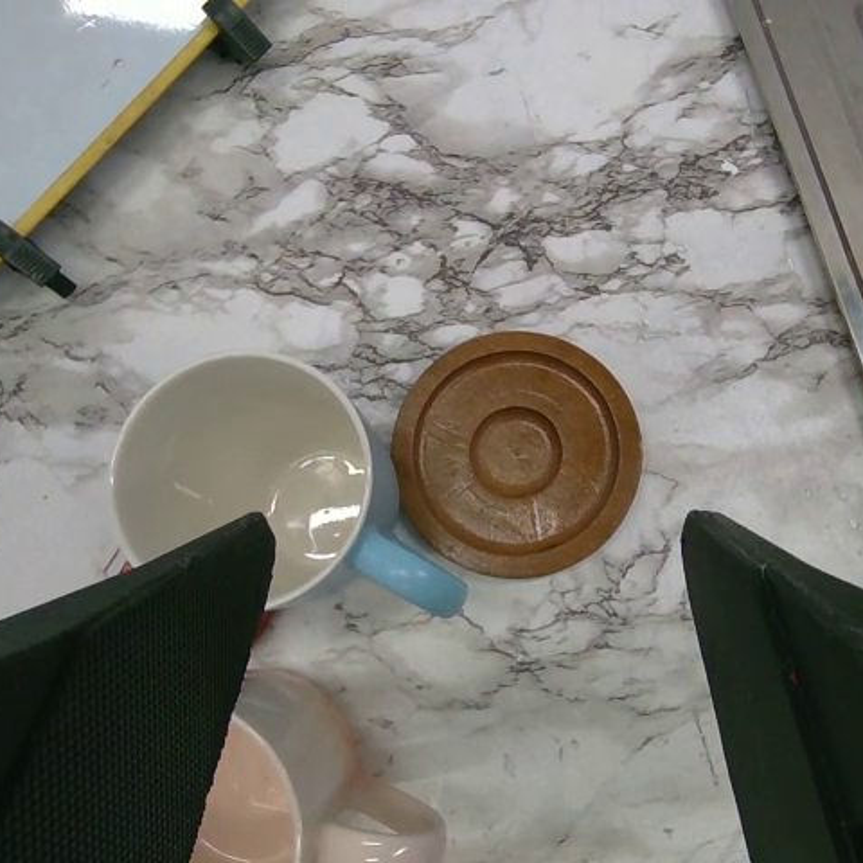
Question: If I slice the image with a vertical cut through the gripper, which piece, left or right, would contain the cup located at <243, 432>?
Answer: Left.

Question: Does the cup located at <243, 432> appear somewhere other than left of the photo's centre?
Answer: No.

